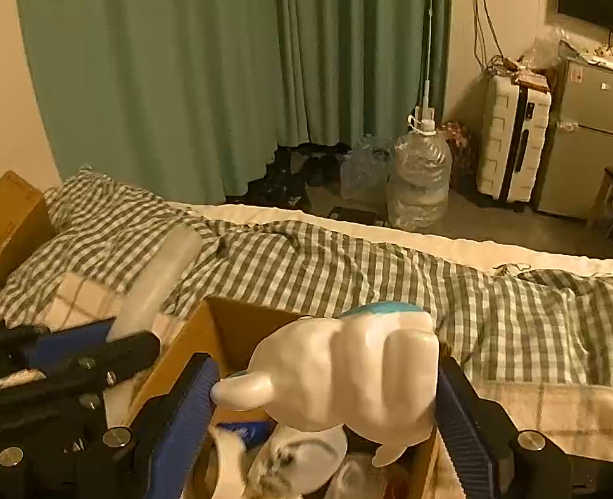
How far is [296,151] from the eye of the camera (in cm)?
237.9

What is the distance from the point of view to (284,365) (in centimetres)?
10.9

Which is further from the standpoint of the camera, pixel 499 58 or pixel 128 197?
pixel 499 58

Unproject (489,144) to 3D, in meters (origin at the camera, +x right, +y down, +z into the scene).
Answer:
(0.842, -0.489, 1.627)

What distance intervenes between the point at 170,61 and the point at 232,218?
0.895 metres

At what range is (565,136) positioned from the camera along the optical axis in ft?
4.778

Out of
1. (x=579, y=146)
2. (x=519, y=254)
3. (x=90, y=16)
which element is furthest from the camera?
(x=579, y=146)

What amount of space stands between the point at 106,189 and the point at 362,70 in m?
1.777

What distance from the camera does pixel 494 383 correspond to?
333 mm

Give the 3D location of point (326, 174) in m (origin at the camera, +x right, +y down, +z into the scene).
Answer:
(0.111, -0.425, 2.184)

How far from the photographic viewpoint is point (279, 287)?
47.4 centimetres

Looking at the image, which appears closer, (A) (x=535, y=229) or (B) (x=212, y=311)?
(B) (x=212, y=311)

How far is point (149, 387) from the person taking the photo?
0.282 m

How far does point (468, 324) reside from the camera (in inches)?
16.26

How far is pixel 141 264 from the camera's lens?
510 mm

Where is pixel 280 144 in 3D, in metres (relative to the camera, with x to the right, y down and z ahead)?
(-0.165, -0.646, 2.367)

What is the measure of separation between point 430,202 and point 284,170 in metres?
0.882

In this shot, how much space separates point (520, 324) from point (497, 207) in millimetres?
1616

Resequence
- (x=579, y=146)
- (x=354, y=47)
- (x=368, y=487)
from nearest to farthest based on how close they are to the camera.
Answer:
(x=368, y=487) < (x=579, y=146) < (x=354, y=47)

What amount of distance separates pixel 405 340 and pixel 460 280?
41.2cm

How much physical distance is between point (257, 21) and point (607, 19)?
6.081 ft

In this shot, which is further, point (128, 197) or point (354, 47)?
point (354, 47)

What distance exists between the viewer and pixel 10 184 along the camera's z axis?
20.93 inches
